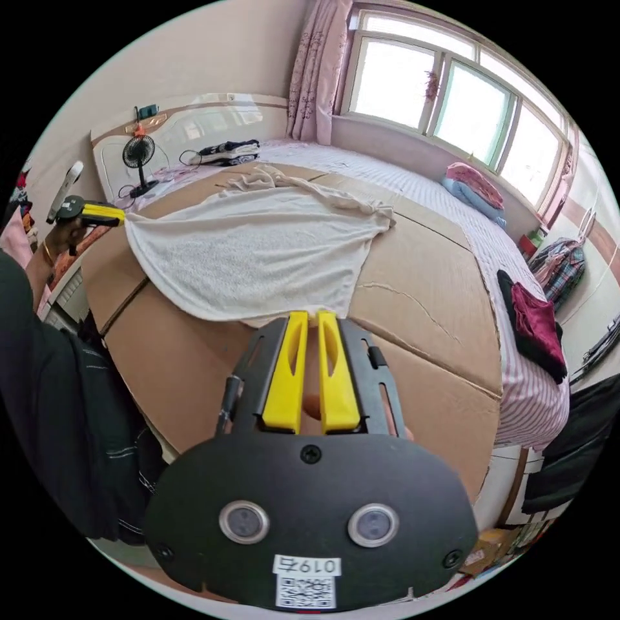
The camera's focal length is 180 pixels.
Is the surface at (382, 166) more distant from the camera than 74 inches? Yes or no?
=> no
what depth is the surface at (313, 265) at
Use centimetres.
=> 30.2
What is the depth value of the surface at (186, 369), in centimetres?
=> 19.5
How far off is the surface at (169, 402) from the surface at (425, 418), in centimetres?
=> 32.2
